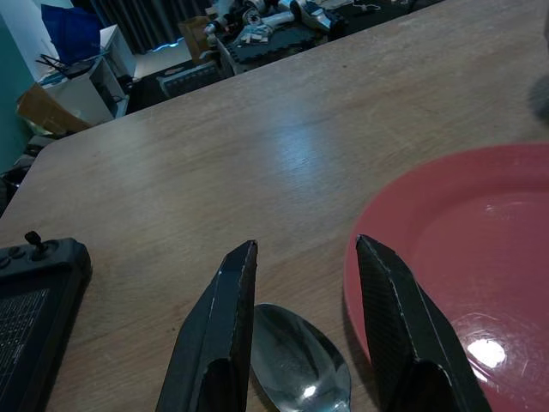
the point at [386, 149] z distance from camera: 31.6 centimetres
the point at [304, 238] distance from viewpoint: 25.7 centimetres
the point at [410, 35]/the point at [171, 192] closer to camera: the point at [171, 192]
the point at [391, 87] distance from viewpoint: 40.8 centimetres
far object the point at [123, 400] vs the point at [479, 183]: the point at [479, 183]
